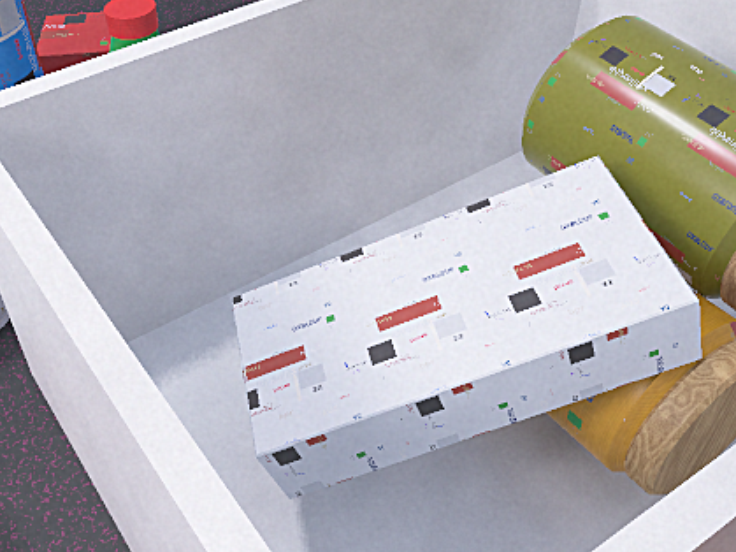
the jar at pixel (x=707, y=160) depth (from camera) (millimeters): 368
estimated depth of the spot at pixel (x=694, y=159) (millimeters): 371
depth of the spot at pixel (x=429, y=375) (millimeters): 335
3D distance between the jar at pixel (x=707, y=160) and the spot at pixel (x=429, y=375) (millimeters): 148
farther target (the spot at pixel (x=183, y=343), the spot at pixel (x=717, y=278)): spot at pixel (x=183, y=343)
direct distance the spot at pixel (x=360, y=199)–the spot at pixel (x=183, y=343) (millimeters): 142
the spot at pixel (x=164, y=145) to the spot at pixel (x=717, y=278) straight line (millimeters): 256
the spot at pixel (x=236, y=79) vs the spot at pixel (x=360, y=199) closest: spot at pixel (x=236, y=79)
